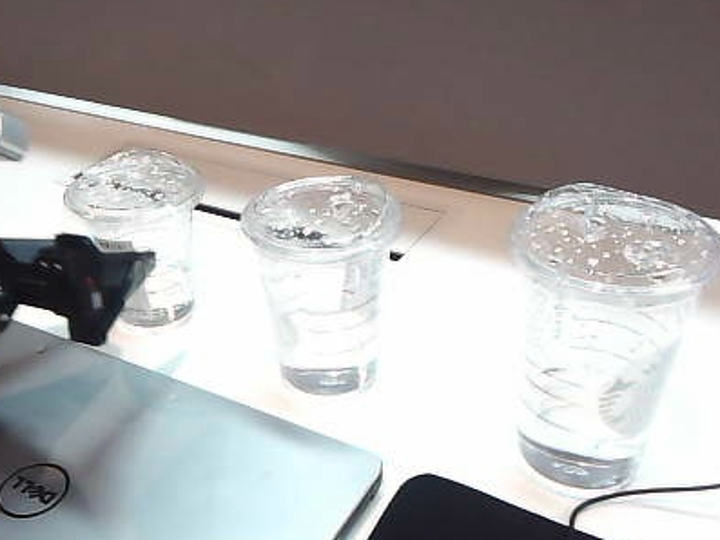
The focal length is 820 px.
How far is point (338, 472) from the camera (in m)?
0.459
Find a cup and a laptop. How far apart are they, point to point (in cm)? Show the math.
Cup: at (617, 265), depth ≈ 38.1 cm
Laptop: at (20, 520), depth ≈ 44.5 cm
Difference in the image plane ≈ 32.3 cm
Depth difference = 44.5 − 38.1 = 6.4 cm
Straight-line distance = √(difference in the image plane² + depth difference²) = √(32.3² + 6.4²) = 32.9 cm
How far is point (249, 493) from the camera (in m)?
0.451
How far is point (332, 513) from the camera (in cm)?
43.6
